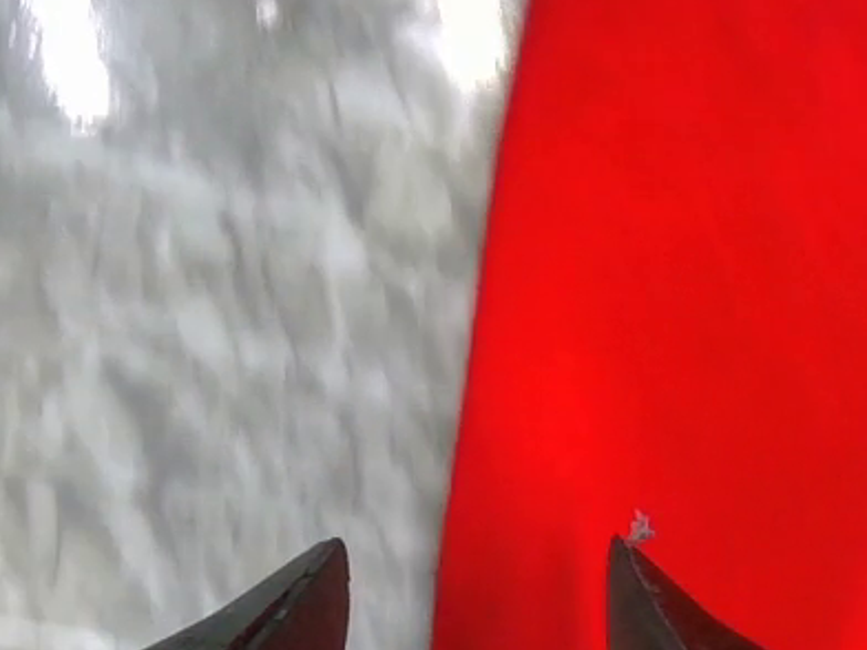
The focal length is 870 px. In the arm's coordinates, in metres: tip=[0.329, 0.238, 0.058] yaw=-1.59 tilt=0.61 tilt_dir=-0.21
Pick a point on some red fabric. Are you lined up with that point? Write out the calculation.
Red fabric: pixel (837, 303)
Where the gripper would land if lowered straight down: (456, 486)
Error right in the picture ≈ 0.080 m
Error up in the picture ≈ 0.040 m
Picture right, in the arm's axes = (cos(yaw), sin(yaw)) = (cos(-1.59), sin(-1.59)) = (-0.019, -1.000)
Picture up, in the arm's axes = (-sin(yaw), cos(yaw)) = (1.000, -0.019)
Move = error right × picture right + error up × picture up = 0.080 × (-0.019, -1.000) + 0.040 × (1.000, -0.019) = (0.038, -0.081) m
Target = tip + move = (0.329, 0.238) + (0.038, -0.081) = (0.367, 0.157) m
Distance to move = √(0.038² + (-0.081)²) = 0.089 m
Lined up (within 0.02 m)? 0.089 ≥ 0.02, so no
